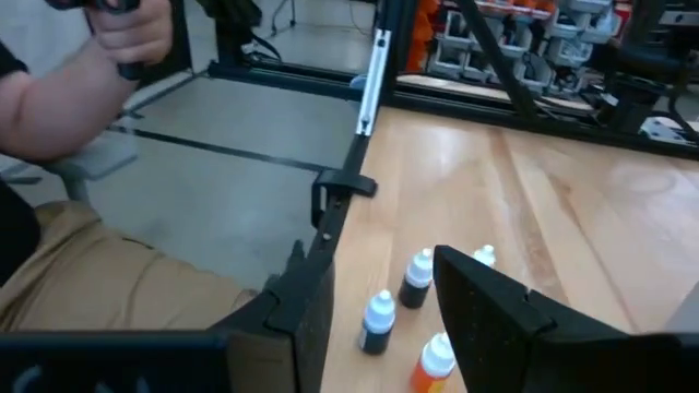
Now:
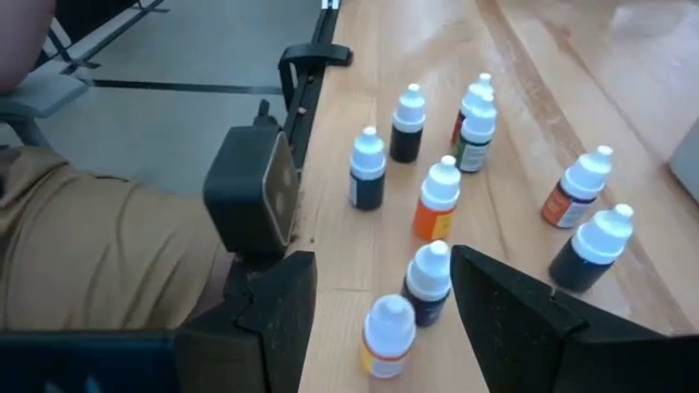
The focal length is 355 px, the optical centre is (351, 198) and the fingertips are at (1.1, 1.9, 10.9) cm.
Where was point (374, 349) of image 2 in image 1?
out of view
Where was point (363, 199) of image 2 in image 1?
[370, 346]
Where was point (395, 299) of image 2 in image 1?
out of view
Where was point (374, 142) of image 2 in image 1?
[386, 304]
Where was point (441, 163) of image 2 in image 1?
[440, 339]
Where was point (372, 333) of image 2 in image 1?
out of view
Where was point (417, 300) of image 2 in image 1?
out of view
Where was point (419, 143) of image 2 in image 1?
[426, 295]
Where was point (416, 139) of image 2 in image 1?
[423, 292]
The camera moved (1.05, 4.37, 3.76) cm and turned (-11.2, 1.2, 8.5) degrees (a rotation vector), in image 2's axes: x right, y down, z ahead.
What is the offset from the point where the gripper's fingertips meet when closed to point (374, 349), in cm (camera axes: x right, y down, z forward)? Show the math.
Match in image 1: out of view, so can't triangulate
Estimated depth ≈ 12.2 cm
Right of the camera = (x - centre x) * depth / focal length = (374 - 351) * 12.2 / 355 = 0.8 cm
Down from the camera = (y - centre y) * depth / focal length = (349 - 198) * 12.2 / 355 = 5.2 cm
From the fingertips = (right, down, depth) - fingertips = (0.8, 5.2, 12.2) - (1.1, 1.9, 10.9) = (-0.3, 3.3, 1.3) cm
Between the fingers? no
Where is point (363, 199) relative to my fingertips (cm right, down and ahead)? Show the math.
Match in image 1: (370, 346)
Lens distortion: small
With the camera's turn undone = (370, 346) rotated by (11.2, -1.2, -8.5) degrees = (377, 266)
Parallax in y = 266 - 199 = 67 px
Pixels from centre = 266 - 198 = 68 px
Depth = (focal length * move down - pixels from centre * move ahead) / parallax = (355 * 4.37 - 68 * 3.76) / 67 = (1551.35 - 255.68) / 67 = 1295.67 / 67 = 19.3 cm
Right of the camera = (x - centre x) * depth / focal length = (363 - 351) * 19.3 / 355 = 0.7 cm
Down from the camera = (y - centre y) * depth / focal length = (199 - 198) * 19.3 / 355 = 0.1 cm
From the fingertips = (right, down, depth) - fingertips = (0.7, 0.1, 19.3) - (1.1, 1.9, 10.9) = (-0.4, -1.8, 8.4) cm
Between the fingers? no
